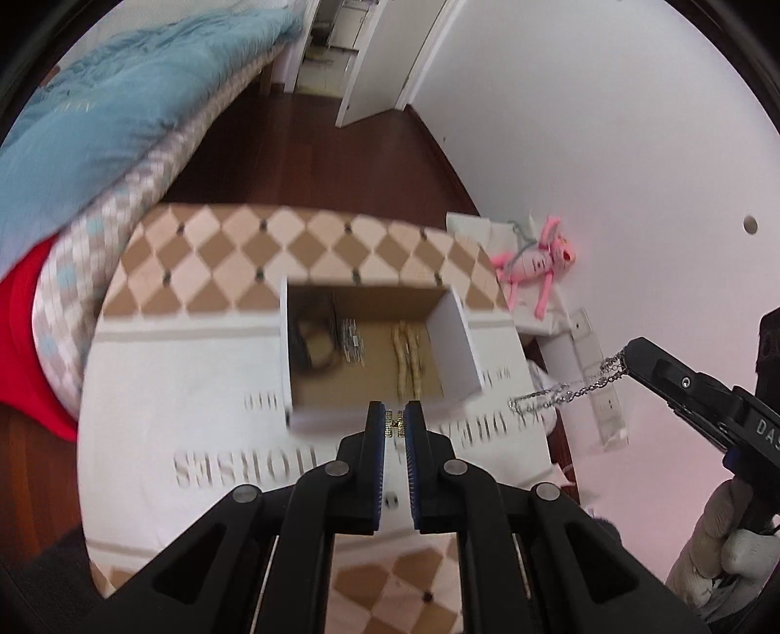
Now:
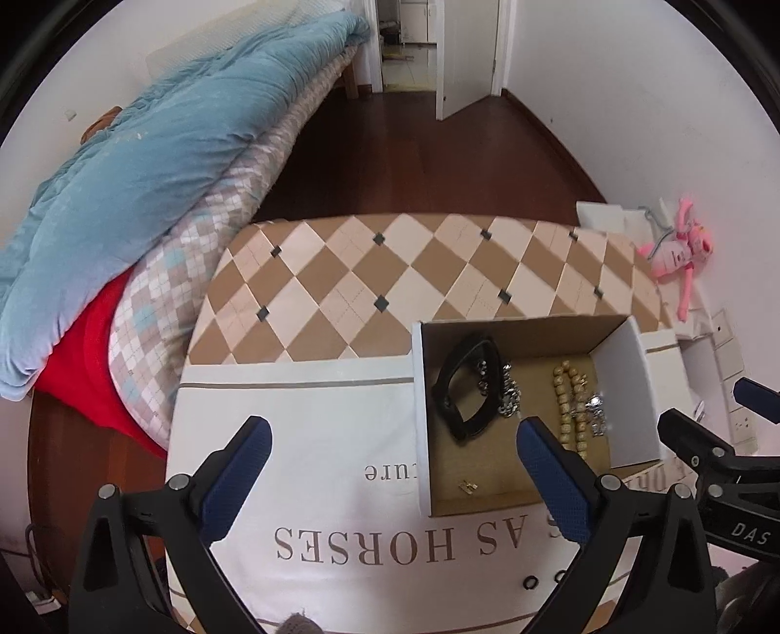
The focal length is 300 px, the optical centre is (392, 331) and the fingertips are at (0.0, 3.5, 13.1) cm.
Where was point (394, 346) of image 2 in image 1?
[268, 307]
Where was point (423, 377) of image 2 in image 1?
[286, 324]
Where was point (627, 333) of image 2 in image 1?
[450, 302]
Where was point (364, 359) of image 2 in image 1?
[245, 316]
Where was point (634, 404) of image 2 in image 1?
[458, 357]
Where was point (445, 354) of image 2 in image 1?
[300, 307]
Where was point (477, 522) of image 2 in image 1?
[333, 441]
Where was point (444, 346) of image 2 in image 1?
[298, 301]
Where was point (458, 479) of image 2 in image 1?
[315, 406]
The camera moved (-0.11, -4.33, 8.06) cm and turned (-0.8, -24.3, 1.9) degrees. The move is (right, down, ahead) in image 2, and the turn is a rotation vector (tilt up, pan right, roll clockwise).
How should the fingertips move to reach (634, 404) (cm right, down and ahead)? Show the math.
Same point in image 1: (458, 357)
Lens distortion: too large to triangulate
Depth by eye ~ 17.5 cm
Right of the camera ~ 19.2 cm
Down from the camera ~ 5.7 cm
From the fingertips = (right, down, depth) - fingertips = (19.2, 5.7, 17.5) - (0.0, 3.5, 13.1) = (19.2, 2.2, 4.4) cm
Between the fingers? no
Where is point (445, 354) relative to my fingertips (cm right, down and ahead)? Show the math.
Same point in image 1: (300, 307)
Lens distortion: small
Without the rotation = (300, 307) rotated by (0.8, 24.3, -1.9) degrees = (429, 305)
Shift in y = 305 - 354 = -49 px
Pixels from centre = 305 - 331 = -26 px
Depth = (focal length * move down - pixels from centre * move ahead) / shift = (300 * (-4.33) - (-26) * 8.06) / (-49) = (-1299 - (-209.56)) / (-49) = -1089.44 / (-49) = 22.2 cm
Right of the camera = (x - centre x) * depth / focal length = (445 - 392) * 22.2 / 300 = 3.9 cm
Down from the camera = (y - centre y) * depth / focal length = (354 - 331) * 22.2 / 300 = 1.7 cm
From the fingertips = (right, down, depth) - fingertips = (3.9, 1.7, 22.2) - (0.0, 3.5, 13.1) = (3.9, -1.8, 9.1) cm
Between the fingers? no
